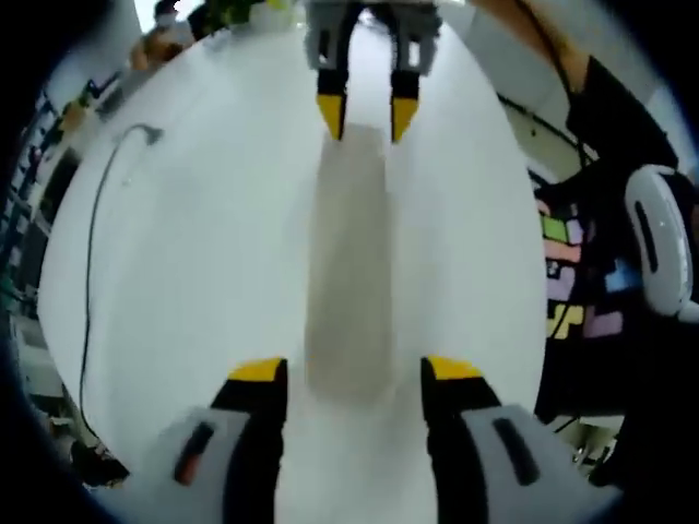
**Question:** Of the two, the surface at [447, 216] and the surface at [255, 317], which is closest to the camera?
**Answer:** The surface at [255, 317].

**Question:** Quick one: depth of the surface at [218, 293]? In meters, please.
**Answer:** Around 0.171m.

**Question:** From the viewpoint of this shot, is the surface at [214, 268] under 0.11m away?
**Answer:** No.

**Question:** Estimate the real-world distance between the surface at [218, 293] and the surface at [255, 317]. In meters, please.
**Answer:** Around 0.042m.

**Question:** So how much further back is the surface at [517, 178] than the surface at [245, 212], then? In meters, please.
**Answer:** Around 0.031m.

